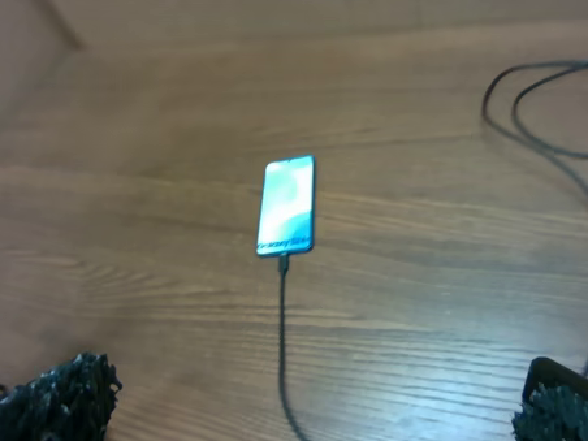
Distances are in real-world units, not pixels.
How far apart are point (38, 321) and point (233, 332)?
12.09 inches

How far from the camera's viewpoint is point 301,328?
18.79 inches

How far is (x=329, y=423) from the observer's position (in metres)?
0.41

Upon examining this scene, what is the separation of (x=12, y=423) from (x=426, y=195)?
50.7 centimetres

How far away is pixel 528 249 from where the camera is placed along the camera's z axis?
443 millimetres

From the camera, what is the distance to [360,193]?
0.56m

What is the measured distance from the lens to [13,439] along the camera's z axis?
2.65 inches

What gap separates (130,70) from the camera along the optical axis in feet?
3.14

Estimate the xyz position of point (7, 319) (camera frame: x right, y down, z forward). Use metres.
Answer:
(-0.415, 0.144, 0.634)

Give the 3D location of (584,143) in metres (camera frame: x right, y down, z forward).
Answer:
(0.358, -0.095, 0.494)

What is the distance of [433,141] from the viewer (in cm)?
57.2

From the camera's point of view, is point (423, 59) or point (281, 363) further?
point (423, 59)

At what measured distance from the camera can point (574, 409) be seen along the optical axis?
7.4 cm

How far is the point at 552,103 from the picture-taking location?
54.5 centimetres

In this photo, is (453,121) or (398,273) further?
(453,121)

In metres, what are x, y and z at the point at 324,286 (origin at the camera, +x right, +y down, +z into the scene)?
(0.037, 0.078, 0.497)

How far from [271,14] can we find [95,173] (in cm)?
44.3

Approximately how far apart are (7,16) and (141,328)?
0.87 m

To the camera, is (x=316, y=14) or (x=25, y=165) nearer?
(x=316, y=14)

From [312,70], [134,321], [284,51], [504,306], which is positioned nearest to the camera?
[504,306]

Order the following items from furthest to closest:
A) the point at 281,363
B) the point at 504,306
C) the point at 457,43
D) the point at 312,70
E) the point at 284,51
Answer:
the point at 284,51, the point at 312,70, the point at 457,43, the point at 281,363, the point at 504,306

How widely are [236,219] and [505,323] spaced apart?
1.203 feet

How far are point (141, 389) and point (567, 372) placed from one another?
1.659 ft
